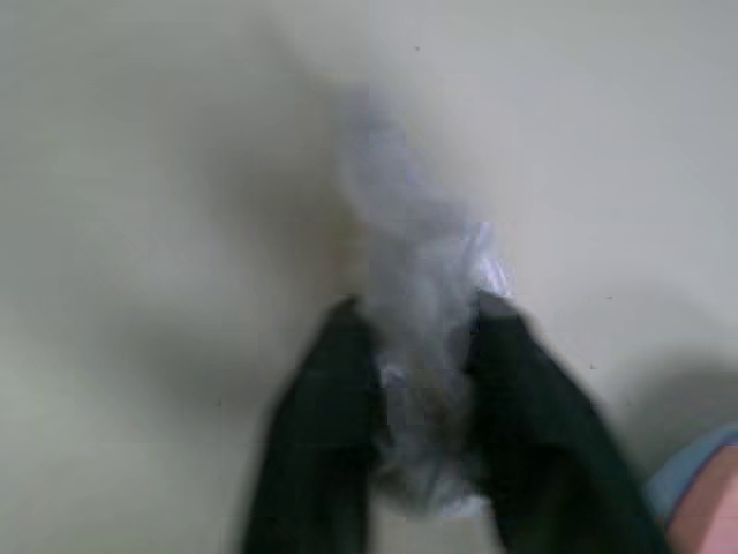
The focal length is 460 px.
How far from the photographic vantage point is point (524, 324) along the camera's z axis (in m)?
0.07

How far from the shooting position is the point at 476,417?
0.232 ft

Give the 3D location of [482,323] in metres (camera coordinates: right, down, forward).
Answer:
(0.019, 0.007, 0.071)

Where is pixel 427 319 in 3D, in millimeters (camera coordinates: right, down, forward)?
(10, 7, 74)

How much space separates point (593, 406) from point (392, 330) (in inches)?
1.24

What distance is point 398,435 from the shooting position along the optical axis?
0.07 meters

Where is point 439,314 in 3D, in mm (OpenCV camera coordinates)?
(12, 6, 74)

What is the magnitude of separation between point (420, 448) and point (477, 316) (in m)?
0.02

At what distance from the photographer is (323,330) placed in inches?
2.82

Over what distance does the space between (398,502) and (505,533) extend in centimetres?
1.7

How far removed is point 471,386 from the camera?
0.07 meters

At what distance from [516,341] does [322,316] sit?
0.04 metres

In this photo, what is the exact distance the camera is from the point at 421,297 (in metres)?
0.07

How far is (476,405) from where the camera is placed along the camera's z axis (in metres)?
0.07

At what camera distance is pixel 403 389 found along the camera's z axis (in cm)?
7.3

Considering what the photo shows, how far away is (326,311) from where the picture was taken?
0.10 m
